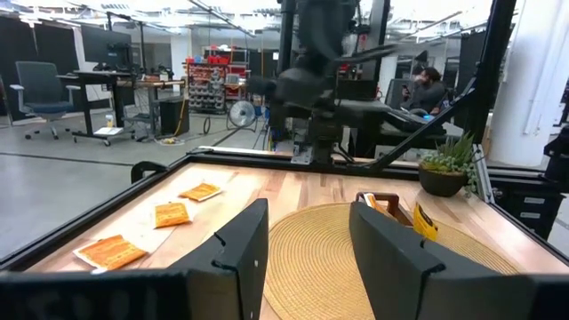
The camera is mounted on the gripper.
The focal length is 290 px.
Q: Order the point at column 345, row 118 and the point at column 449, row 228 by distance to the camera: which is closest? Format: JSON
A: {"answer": "point at column 449, row 228"}
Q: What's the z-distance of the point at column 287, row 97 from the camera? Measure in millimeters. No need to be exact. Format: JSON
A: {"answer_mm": 468}
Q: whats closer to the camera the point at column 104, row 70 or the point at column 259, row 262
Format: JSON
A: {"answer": "point at column 259, row 262"}
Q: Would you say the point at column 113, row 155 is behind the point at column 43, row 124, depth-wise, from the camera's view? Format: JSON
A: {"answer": false}
